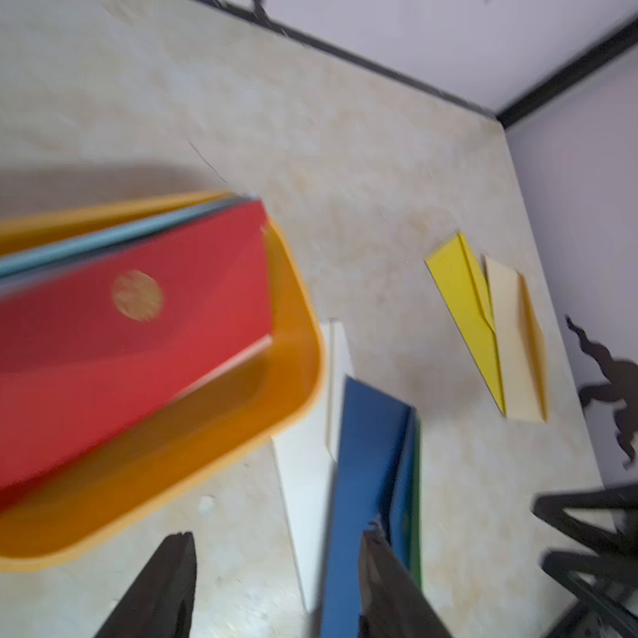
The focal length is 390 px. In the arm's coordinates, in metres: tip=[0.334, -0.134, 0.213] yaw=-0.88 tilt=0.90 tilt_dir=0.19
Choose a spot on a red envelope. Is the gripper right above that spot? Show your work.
Red envelope: at (32, 377)
Going straight down, the gripper lands at: (134, 502)
Gap right in the picture ~ -0.057 m
Gap up in the picture ~ 0.059 m
Picture right, in the arm's axes = (cos(yaw), sin(yaw)) = (cos(-0.88), sin(-0.88)) = (0.637, -0.771)
Picture up, in the arm's axes = (-sin(yaw), cos(yaw)) = (0.771, 0.637)
Move = gap right * picture right + gap up * picture up = -0.057 * (0.637, -0.771) + 0.059 * (0.771, 0.637) = (0.009, 0.082) m
Target = tip + move = (0.334, -0.134) + (0.009, 0.082) = (0.343, -0.052) m
Length of the move = sqrt(0.009**2 + 0.082**2) = 0.082 m
Lined up (within 0.02 m)? 0.082 >= 0.02, so no
